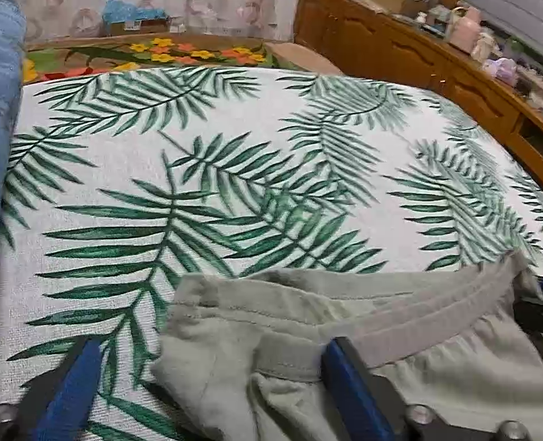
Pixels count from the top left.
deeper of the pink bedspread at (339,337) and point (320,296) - not found
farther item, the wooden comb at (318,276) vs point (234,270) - not in the image
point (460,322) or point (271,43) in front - point (460,322)
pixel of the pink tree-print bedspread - not in this picture
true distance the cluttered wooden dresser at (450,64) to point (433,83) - 13 cm
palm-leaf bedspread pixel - (221,167)
